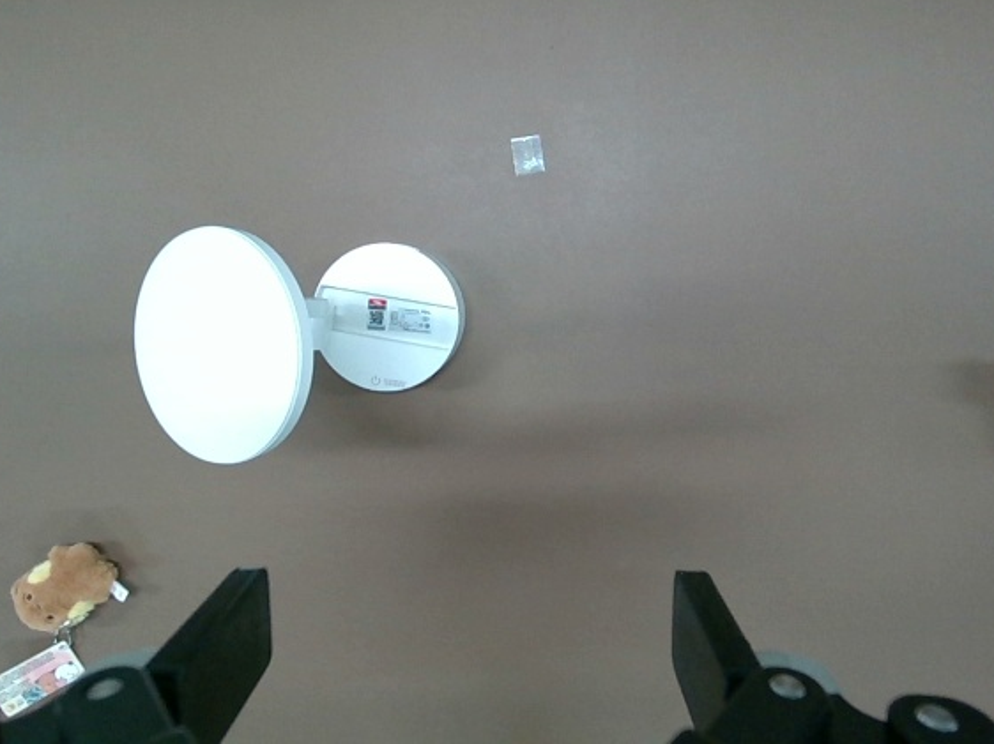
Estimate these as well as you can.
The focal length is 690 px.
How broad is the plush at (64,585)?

~5.8 cm

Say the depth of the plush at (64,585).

~57.7 cm

